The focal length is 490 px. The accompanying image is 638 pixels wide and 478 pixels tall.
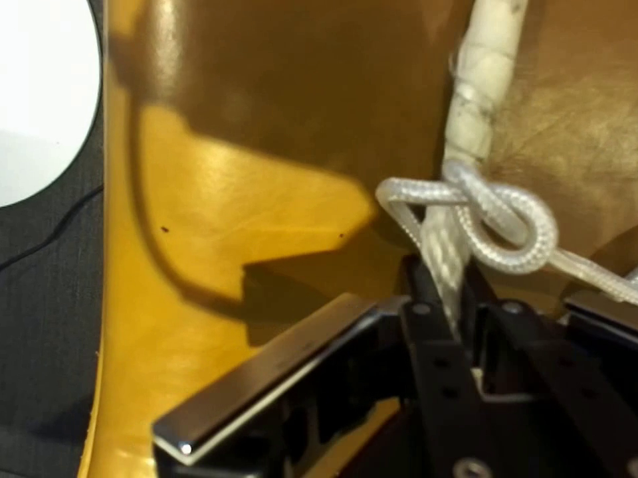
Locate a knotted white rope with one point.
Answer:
(464, 175)

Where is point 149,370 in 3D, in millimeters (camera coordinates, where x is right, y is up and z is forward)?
(-62, -49, 186)

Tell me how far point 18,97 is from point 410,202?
0.98 meters

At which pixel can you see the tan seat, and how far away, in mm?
(218,173), 165 mm

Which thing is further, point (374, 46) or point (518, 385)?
point (374, 46)

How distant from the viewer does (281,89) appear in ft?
0.51

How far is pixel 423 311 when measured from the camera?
12.4cm

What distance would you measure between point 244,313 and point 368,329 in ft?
0.23

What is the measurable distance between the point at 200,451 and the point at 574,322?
9.4 cm

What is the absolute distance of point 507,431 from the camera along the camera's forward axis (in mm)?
85

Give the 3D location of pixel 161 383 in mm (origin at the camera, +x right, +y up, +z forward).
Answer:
(-58, -54, 186)

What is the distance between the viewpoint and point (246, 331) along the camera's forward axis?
7.05 inches

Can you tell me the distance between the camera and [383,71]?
0.496 feet

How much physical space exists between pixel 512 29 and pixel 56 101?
944 millimetres

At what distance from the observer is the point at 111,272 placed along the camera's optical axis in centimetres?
18.3

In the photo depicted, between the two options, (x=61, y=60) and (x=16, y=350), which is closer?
(x=61, y=60)

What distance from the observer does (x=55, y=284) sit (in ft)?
3.45

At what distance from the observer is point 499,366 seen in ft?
0.39
